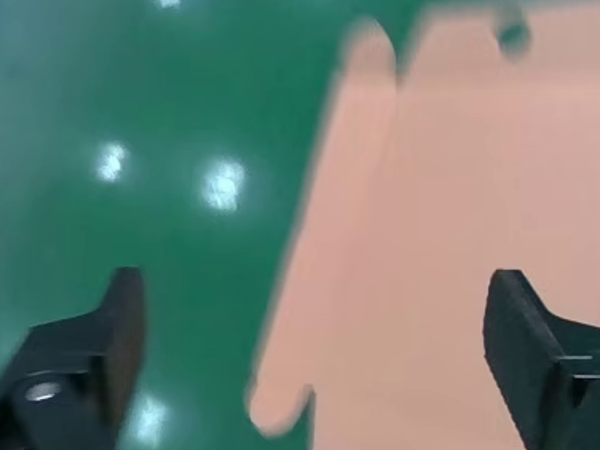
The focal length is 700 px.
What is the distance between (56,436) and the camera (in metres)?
0.098

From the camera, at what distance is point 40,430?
0.100m

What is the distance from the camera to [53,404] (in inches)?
4.17

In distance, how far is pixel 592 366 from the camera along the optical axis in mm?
121
